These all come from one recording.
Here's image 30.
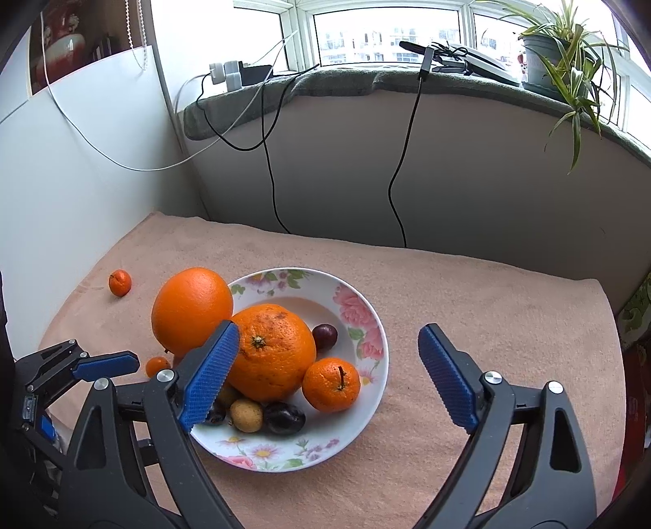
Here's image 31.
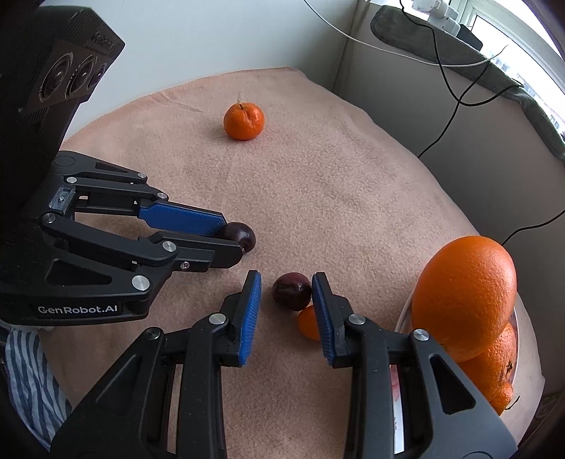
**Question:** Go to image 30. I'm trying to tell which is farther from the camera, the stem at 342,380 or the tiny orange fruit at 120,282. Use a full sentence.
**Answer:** In terms of distance to the camera, between the stem at 342,380 and the tiny orange fruit at 120,282 the larger belongs to the tiny orange fruit.

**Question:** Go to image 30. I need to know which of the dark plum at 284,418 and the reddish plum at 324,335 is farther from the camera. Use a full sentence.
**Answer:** Between the reddish plum at 324,335 and the dark plum at 284,418, the one that lies farther from the camera is the reddish plum.

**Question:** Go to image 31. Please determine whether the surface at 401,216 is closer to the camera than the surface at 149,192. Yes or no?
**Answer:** No

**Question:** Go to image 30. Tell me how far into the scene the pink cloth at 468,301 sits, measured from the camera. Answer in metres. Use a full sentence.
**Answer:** The camera's distance to the pink cloth at 468,301 comes out to 0.217 m.

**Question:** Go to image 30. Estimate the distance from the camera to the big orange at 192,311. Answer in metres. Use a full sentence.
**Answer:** The big orange at 192,311 appears at a camera distance of 0.156 m.

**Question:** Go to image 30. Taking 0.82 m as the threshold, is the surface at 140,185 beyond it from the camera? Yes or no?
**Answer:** No

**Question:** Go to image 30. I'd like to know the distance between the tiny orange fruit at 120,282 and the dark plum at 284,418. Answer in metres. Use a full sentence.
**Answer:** The distance of the tiny orange fruit at 120,282 from the dark plum at 284,418 is about 0.323 m.

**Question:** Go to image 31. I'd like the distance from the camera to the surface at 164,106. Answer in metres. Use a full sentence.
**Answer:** From where the picture was taken, the surface at 164,106 is about 0.229 m away.

